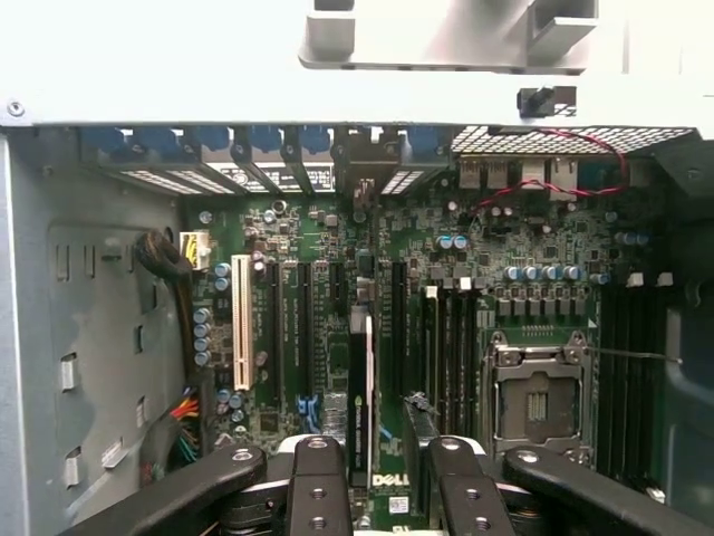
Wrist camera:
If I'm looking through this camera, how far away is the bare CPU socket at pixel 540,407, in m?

0.299m

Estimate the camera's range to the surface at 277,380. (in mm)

289mm

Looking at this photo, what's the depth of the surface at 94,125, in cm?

13.7cm

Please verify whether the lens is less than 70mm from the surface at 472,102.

no

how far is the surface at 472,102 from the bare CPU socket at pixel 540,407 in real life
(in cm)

23.4cm

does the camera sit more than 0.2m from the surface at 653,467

yes

